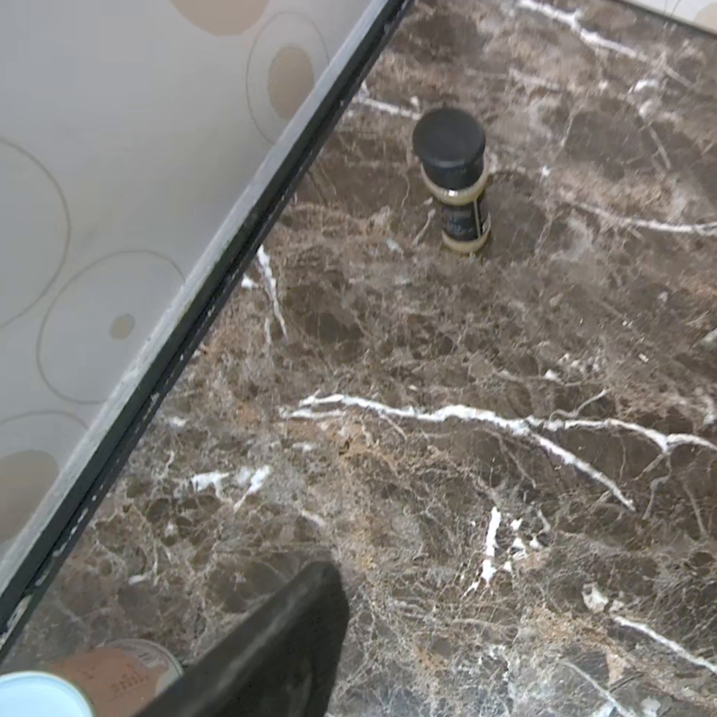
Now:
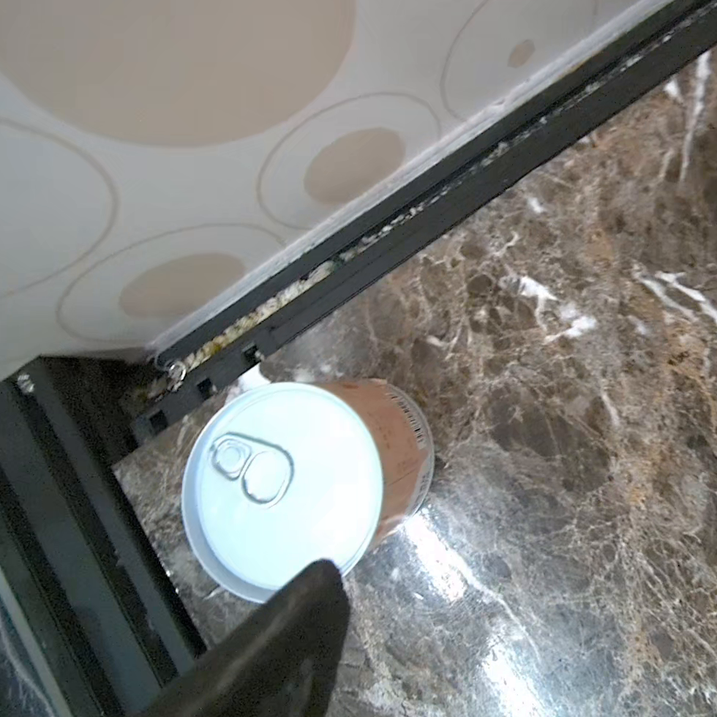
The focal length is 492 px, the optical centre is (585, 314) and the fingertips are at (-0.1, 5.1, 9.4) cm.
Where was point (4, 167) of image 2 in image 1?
out of view
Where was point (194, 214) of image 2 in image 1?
out of view
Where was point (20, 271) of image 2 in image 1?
out of view
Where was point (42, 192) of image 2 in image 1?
out of view
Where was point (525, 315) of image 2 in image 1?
[209, 503]
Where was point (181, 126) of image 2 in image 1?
out of view
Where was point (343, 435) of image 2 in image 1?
[48, 706]
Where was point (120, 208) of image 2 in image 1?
out of view
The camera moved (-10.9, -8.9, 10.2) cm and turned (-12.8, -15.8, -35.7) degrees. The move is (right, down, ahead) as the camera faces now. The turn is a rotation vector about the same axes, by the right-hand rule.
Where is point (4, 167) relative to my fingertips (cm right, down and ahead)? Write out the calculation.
Same point in image 1: out of view, so can't triangulate
Depth by eye ≈ 16.4 cm
Right of the camera ≈ -19.4 cm
Down from the camera ≈ -4.6 cm
Offset = (right, down, depth) - fingertips = (-19.4, -4.6, 16.4) - (-0.1, 5.1, 9.4) = (-19.3, -9.7, 7.0) cm
Between the fingers? no
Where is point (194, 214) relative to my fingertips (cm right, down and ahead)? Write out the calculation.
Same point in image 1: out of view, so can't triangulate
Depth by eye ≈ 23.2 cm
Right of the camera ≈ -18.5 cm
Down from the camera ≈ -4.5 cm
Offset = (right, down, depth) - fingertips = (-18.5, -4.5, 23.2) - (-0.1, 5.1, 9.4) = (-18.4, -9.6, 13.8) cm
Between the fingers? no
